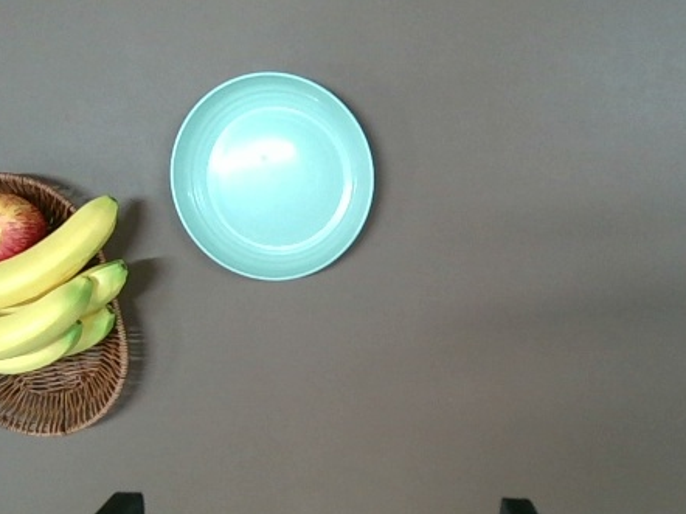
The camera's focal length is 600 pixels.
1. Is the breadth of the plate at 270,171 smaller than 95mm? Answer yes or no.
No.
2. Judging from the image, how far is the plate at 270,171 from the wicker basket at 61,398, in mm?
~340mm
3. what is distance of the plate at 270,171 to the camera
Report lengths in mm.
600mm, roughly.
